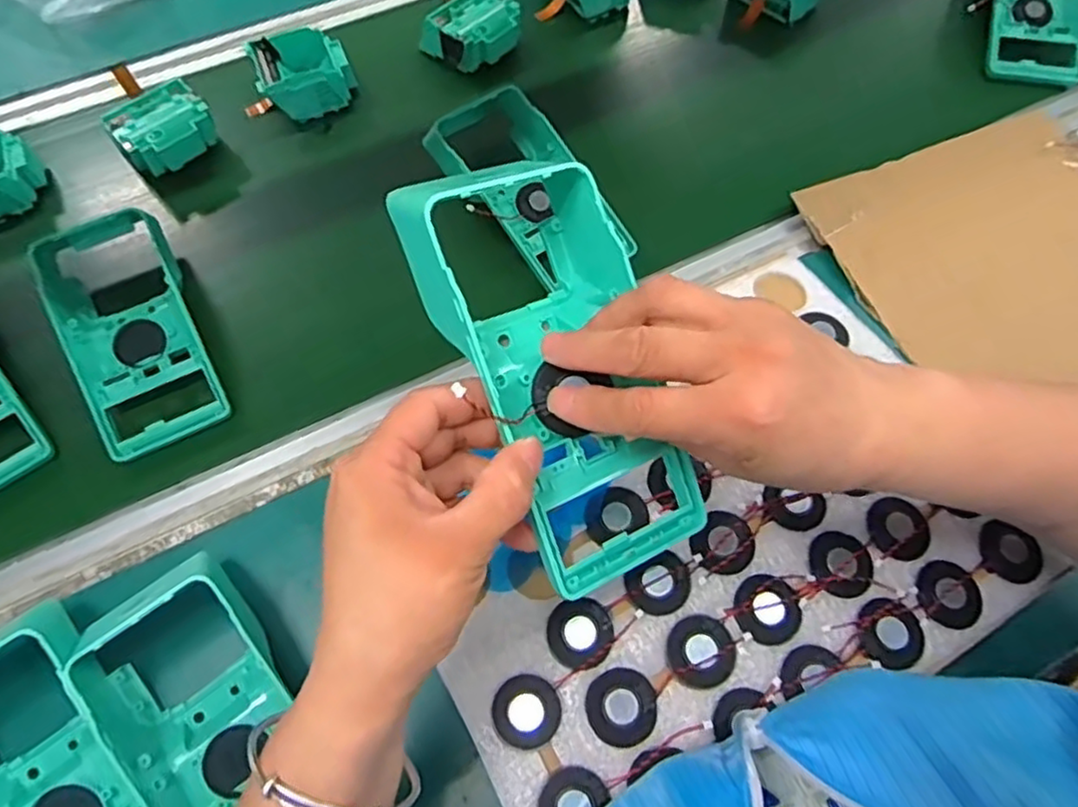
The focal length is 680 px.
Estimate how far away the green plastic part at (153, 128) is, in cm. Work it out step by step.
Edges: (120, 151), (207, 105)
Physical size: about 8.3 cm
Size in pixels = sqrt((207 - 120)^2 + (151 - 105)^2) = 98 px
Distance from the camera = focal length * physical size / size in pixels = 680 * 8.3 / 98 = 57.6 cm
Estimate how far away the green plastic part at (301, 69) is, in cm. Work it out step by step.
Edges: (255, 88), (348, 60)
Physical size: about 8.7 cm
Size in pixels = sqrt((348 - 255)^2 + (88 - 60)^2) = 97 px
Distance from the camera = focal length * physical size / size in pixels = 680 * 8.7 / 97 = 61.0 cm
